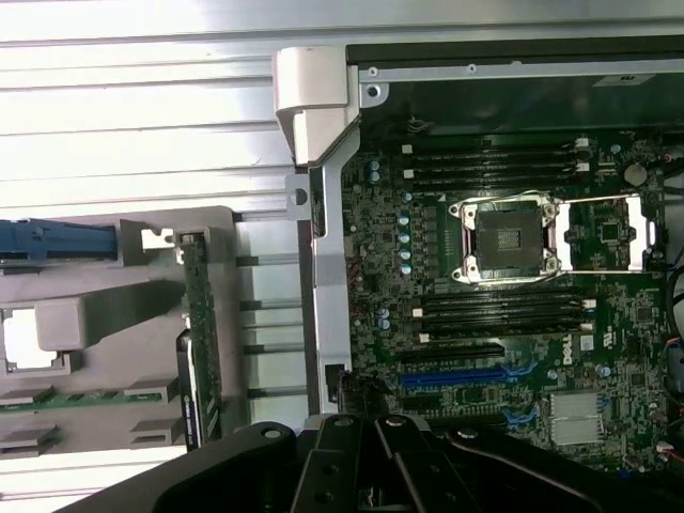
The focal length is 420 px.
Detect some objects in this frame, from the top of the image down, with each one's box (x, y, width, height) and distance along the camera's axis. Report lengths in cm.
- green circuit board: [342, 130, 325, 341], 36.9 cm
- blue plastic part: [0, 219, 118, 43], 23.7 cm
- green circuit board: [178, 233, 44, 217], 30.1 cm
- blue plastic part: [400, 362, 137, 27], 36.1 cm
- green circuit board: [0, 390, 162, 25], 35.2 cm
- blue plastic part: [501, 407, 37, 19], 35.8 cm

